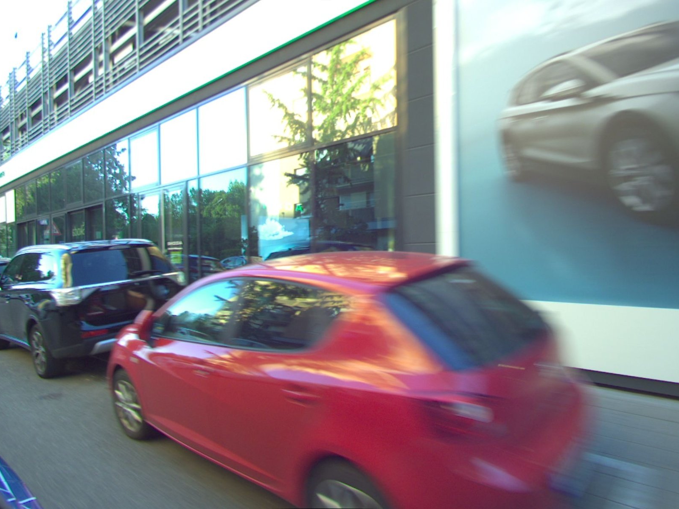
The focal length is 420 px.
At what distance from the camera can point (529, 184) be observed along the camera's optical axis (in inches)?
181

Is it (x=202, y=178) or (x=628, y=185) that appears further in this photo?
(x=202, y=178)

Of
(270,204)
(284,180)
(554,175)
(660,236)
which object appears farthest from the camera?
(270,204)

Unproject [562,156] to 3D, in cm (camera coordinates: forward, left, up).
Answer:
(439, -228, 98)

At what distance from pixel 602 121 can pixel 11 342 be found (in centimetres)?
917

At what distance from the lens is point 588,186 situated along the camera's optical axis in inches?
167

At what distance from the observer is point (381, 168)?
24070 mm

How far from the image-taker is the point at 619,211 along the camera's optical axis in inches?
161

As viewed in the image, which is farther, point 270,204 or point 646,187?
point 270,204

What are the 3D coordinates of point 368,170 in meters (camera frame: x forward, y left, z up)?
(26.60, -1.81, 5.12)

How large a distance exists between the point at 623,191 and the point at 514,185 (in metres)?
0.99

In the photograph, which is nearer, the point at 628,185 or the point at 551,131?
the point at 628,185

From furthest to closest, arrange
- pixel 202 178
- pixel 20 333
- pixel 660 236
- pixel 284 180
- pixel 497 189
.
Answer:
pixel 284 180, pixel 202 178, pixel 20 333, pixel 497 189, pixel 660 236

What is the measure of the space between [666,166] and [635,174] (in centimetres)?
22

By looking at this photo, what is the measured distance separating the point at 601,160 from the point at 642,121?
43 centimetres

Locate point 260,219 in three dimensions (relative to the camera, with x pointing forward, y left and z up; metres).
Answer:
(38.89, 7.34, 3.20)

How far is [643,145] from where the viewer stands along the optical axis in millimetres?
3931

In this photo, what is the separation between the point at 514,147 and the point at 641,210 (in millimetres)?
1342

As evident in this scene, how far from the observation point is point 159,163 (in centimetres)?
1012

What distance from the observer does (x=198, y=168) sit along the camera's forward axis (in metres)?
9.04

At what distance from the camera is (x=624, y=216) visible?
13.4 ft

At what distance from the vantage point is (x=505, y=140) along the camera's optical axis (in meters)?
4.77

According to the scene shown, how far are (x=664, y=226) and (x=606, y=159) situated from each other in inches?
30.7
